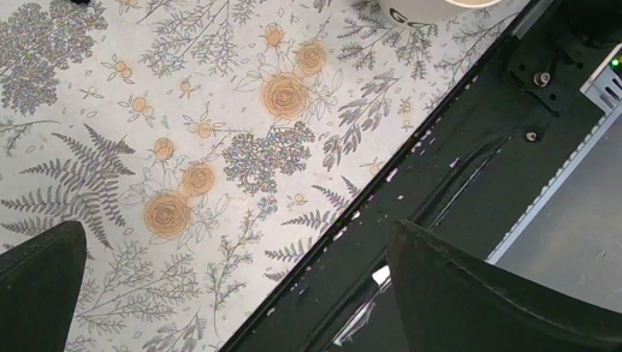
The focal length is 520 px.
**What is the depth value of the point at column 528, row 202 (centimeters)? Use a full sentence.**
The point at column 528, row 202 sits 50.5 cm from the camera.

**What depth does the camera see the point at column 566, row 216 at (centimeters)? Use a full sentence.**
The z-distance from the camera to the point at column 566, row 216 is 51.4 cm.

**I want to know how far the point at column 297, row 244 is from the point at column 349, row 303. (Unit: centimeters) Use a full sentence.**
From the point at column 297, row 244 to the point at column 349, row 303 it is 7.0 cm.

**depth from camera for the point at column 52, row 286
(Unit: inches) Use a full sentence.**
The estimated depth of the point at column 52, row 286 from the camera is 4.6 in.

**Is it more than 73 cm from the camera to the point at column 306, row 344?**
no

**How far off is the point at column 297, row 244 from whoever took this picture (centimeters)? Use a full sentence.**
The distance between the lens and the point at column 297, row 244 is 46.4 cm.

